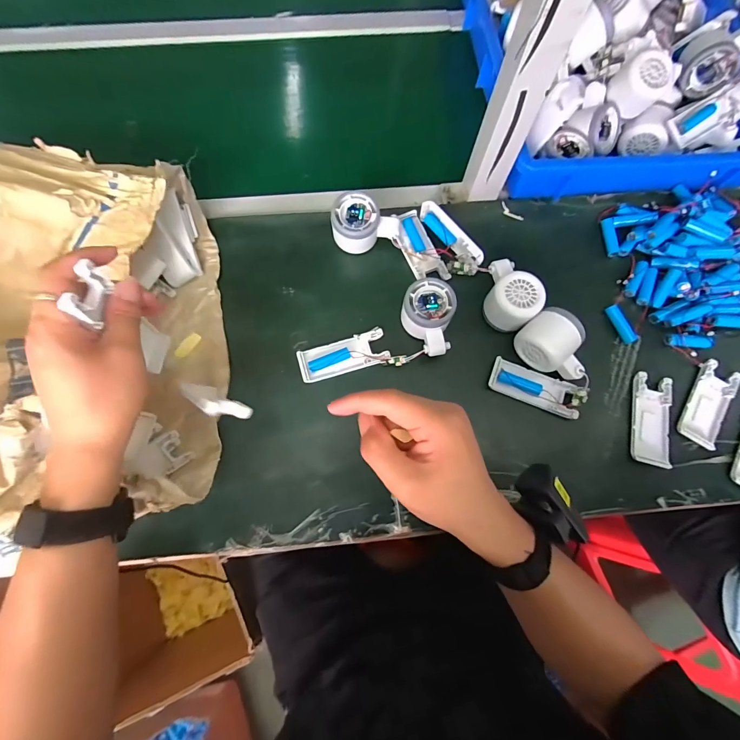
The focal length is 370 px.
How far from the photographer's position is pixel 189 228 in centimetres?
46.0

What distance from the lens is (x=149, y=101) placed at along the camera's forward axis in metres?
0.818

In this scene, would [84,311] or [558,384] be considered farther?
[558,384]

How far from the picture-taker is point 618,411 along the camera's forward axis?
0.433m

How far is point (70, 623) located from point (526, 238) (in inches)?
23.90

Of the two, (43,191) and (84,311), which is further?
(43,191)

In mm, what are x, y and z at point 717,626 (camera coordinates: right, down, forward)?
(527, 388, 564)

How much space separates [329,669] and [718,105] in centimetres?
87.3

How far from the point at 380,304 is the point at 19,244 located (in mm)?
362

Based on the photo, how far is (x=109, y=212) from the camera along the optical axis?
0.367 metres

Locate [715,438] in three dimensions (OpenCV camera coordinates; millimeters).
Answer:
(389, 78, 419)

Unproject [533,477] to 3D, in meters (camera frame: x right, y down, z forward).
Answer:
(0.136, 0.089, 0.309)

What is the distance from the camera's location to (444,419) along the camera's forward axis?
0.252 metres

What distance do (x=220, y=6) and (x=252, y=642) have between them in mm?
1279

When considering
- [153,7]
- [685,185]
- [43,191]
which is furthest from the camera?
[153,7]

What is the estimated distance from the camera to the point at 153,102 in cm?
82.0

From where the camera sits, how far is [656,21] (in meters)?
0.551

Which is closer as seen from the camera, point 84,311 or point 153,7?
point 84,311

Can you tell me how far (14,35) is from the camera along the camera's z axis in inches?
26.30

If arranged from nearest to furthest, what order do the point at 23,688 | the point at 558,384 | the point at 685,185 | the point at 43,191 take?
the point at 23,688 < the point at 43,191 < the point at 558,384 < the point at 685,185

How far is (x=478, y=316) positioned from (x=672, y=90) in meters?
0.422

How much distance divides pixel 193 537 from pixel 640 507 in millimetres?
485

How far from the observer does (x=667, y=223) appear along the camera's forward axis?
0.476 m
